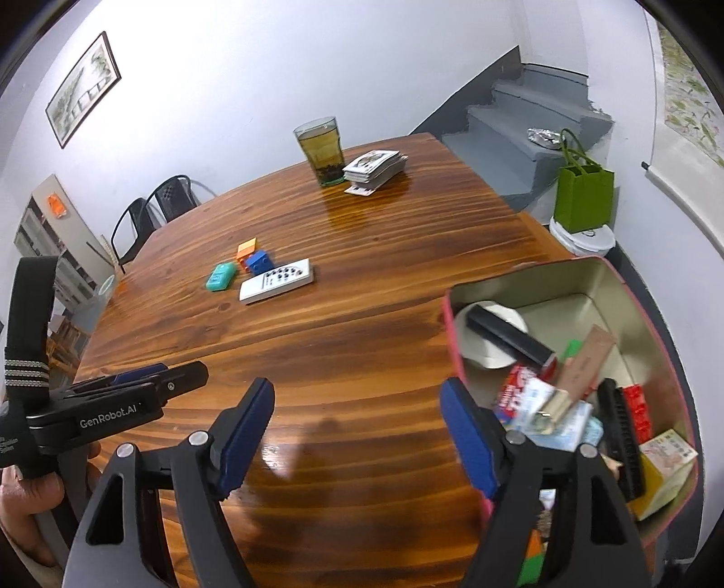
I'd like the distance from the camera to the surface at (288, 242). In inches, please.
16.8 in

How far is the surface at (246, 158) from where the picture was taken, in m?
1.722 m

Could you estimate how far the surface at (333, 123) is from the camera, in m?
0.444 m

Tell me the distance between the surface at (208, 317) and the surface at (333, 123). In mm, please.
413 mm

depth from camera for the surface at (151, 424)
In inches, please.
10.6 in

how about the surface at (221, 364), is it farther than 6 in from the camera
yes

